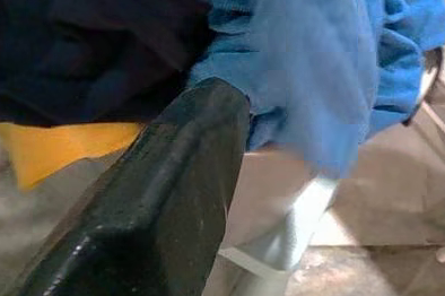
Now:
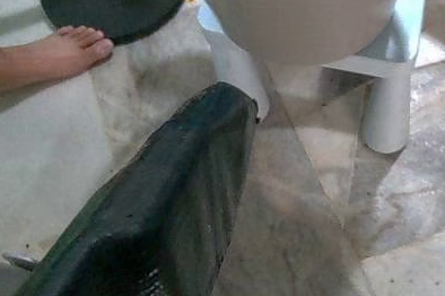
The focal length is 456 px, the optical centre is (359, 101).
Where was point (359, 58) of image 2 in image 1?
[237, 251]
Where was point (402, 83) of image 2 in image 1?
[277, 284]
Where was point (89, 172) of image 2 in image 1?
out of view
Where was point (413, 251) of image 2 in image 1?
out of view
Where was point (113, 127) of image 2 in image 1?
out of view
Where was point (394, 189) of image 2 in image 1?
out of view
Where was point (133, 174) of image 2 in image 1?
on the gripper
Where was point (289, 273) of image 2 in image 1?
out of view
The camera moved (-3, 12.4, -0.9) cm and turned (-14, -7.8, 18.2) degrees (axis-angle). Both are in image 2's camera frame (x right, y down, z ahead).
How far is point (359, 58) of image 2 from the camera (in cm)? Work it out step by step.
In image 1: (237, 251)
Lens distortion: small
With the camera's turn undone = (237, 251) rotated by (14, 7.8, -18.2) degrees = (337, 153)
Disparity in y = 153 - 58 = 95 px
Pixels from centre = 153 - 101 = 52 px
Depth = (focal length × move down - pixels from centre × move ahead) / disparity = (456 × 12.4 - 52 × (-0.9)) / 95 = (5654.4 - (-46.8)) / 95 = 5701.2 / 95 = 60.0 cm
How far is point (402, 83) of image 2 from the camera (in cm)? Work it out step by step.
In image 1: (277, 284)
Lens distortion: small
With the camera's turn undone = (277, 284) rotated by (14, 7.8, -18.2) degrees = (382, 170)
Disparity in y = 170 - 83 = 87 px
Pixels from centre = 170 - 101 = 69 px
Depth = (focal length × move down - pixels from centre × move ahead) / disparity = (456 × 12.4 - 69 × (-0.9)) / 87 = (5654.4 - (-62.1)) / 87 = 5716.5 / 87 = 65.7 cm
